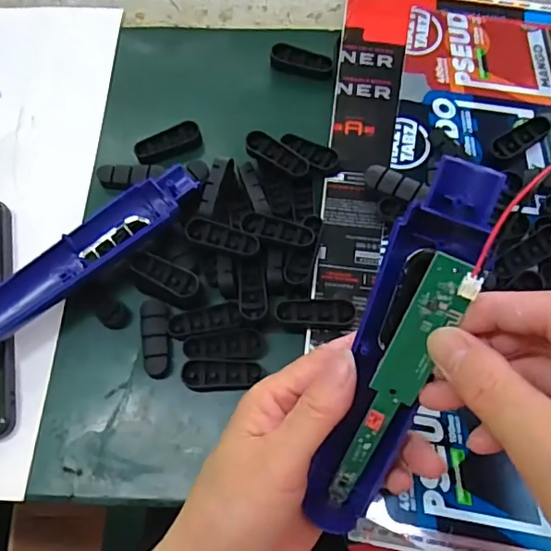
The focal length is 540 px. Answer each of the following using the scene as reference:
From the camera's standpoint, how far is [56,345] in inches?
13.38

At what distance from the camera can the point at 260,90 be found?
0.418 m

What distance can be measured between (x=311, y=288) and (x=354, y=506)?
5.16 inches

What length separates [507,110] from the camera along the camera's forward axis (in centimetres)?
38.5

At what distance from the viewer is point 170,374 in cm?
33.1

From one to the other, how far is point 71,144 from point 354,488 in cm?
30.4

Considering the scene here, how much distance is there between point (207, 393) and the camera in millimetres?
324

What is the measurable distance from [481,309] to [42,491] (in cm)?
26.0

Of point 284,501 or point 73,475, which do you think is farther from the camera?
point 73,475

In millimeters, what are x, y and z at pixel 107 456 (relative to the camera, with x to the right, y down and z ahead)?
(-98, 106, 316)

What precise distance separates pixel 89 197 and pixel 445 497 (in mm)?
297

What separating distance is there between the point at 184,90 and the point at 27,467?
0.285 m

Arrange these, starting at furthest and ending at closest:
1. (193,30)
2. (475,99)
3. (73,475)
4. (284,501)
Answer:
1. (193,30)
2. (475,99)
3. (73,475)
4. (284,501)

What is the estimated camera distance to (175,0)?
44.8cm

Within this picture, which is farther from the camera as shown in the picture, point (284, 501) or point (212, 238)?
point (212, 238)

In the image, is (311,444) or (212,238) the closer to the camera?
(311,444)

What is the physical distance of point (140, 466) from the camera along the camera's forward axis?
1.028 feet

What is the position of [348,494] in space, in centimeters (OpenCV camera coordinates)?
(3.6, 10.7, 26.4)

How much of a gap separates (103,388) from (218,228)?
0.122 metres

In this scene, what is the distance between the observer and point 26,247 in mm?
366

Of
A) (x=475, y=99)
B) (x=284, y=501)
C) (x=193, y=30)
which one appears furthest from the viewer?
(x=193, y=30)

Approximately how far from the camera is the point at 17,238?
0.369 meters

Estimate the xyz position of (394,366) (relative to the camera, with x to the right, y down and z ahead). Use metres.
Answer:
(0.049, 0.038, 0.223)
